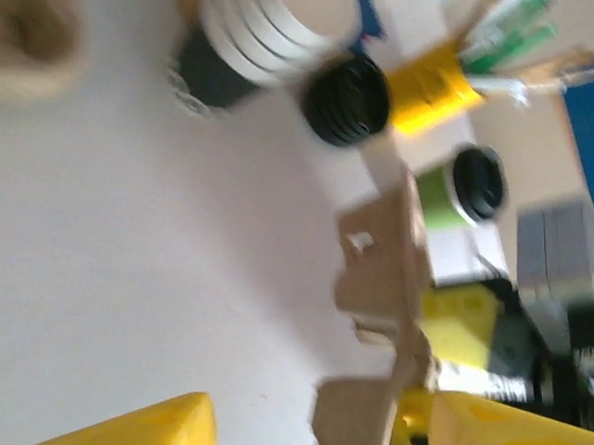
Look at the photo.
**After img = np.fliplr(img), which side of the loose black lid is the takeout coffee on, left or right?**
left

**Suppose a calibration error shifted a marker from the loose black lid to the takeout coffee. In which direction is the shift, right or left?**
right

**With scissors working down from the picture's top, which of the loose black lid or the takeout coffee do they reach first?**
the loose black lid

